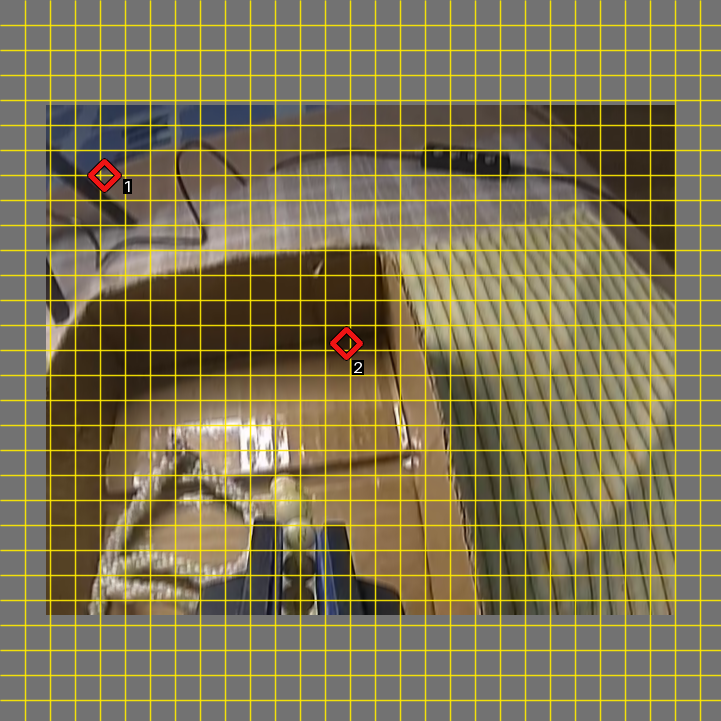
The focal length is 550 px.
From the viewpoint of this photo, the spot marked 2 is 0.300 m away.
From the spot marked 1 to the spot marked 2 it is 0.368 m.
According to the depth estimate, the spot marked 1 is 0.497 m from the camera.
